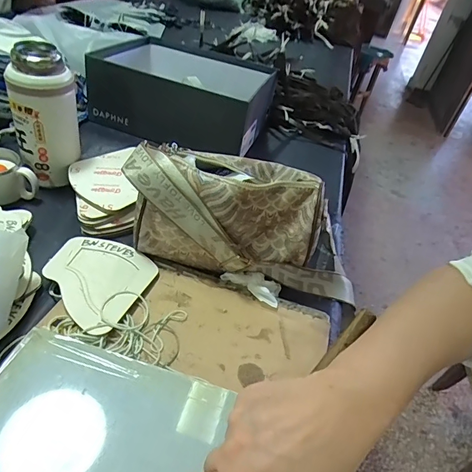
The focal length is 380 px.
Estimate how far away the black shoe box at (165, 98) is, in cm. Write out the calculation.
Edge pixels: (84, 63), (270, 107)
Real span ≈ 38.0 cm
Apparent span = √((270 − 84)² + (107 − 63)²) = 191 px
Distance from the camera = focal length × real span / apparent span = 380 × 38.0 / 191 = 75.6 cm
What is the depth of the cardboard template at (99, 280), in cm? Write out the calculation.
Edge pixels: (132, 247), (71, 318)
Real span ≈ 10.6 cm
Apparent span = √((132 − 71)² + (318 − 247)²) = 94 px
Distance from the camera = focal length × real span / apparent span = 380 × 10.6 / 94 = 42.9 cm
